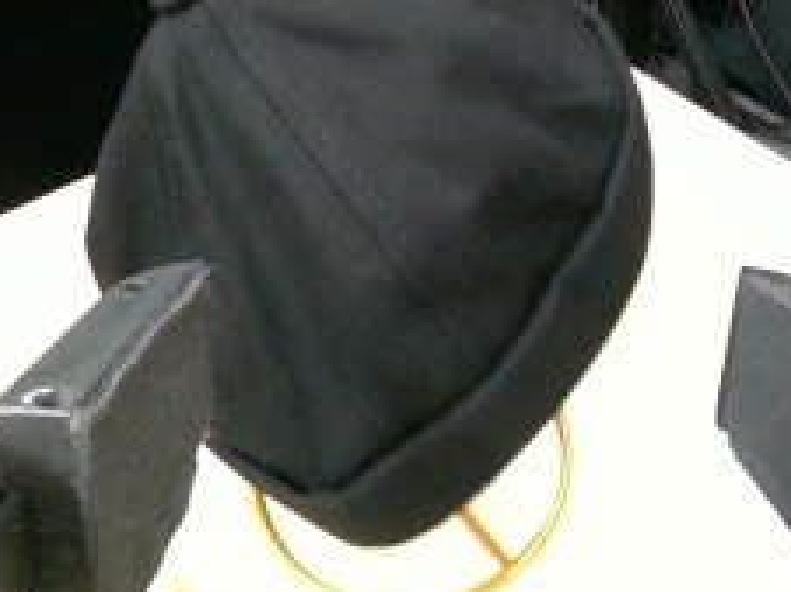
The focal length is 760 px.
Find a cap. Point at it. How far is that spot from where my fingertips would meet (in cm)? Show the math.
Where the fingertips would meet: pixel (451, 296), depth ≈ 11.2 cm
Cap: pixel (386, 183), depth ≈ 16.9 cm
Forward = object depth − fingertip depth = 16.9 − 11.2 = 5.7 cm
Right of the fingertips ≈ -1.0 cm
Down from the fingertips ≈ -2.2 cm
Distance = √(forward² + right² + down²) = √(5.7² + (-1.0)² + (-2.2)²) = 6.2 cm
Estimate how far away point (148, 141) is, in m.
0.189
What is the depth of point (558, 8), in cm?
20.9
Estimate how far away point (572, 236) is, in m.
0.187
